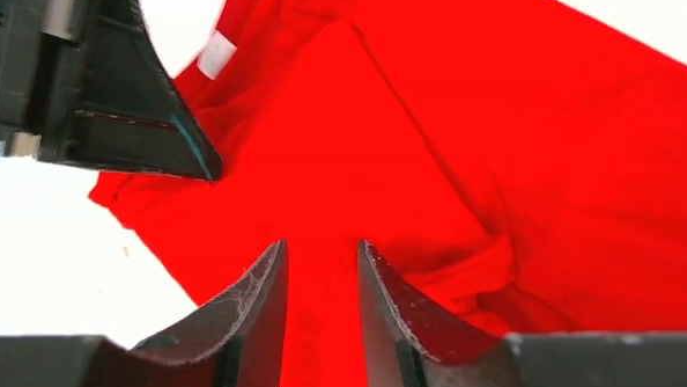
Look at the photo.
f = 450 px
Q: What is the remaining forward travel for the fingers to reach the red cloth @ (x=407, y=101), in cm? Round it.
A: 10 cm
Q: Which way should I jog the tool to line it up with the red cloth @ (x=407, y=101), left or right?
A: Right
